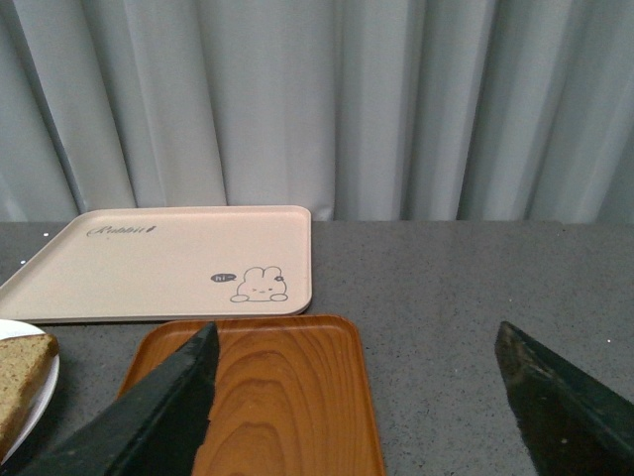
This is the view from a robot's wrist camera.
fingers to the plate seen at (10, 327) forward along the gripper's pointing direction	22.3cm
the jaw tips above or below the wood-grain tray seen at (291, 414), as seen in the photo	above
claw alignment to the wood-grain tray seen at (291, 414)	3.1cm to the left / 22.8cm down
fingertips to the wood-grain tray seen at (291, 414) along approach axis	14.4cm
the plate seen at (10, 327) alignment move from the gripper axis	32.0cm to the left / 20.3cm down
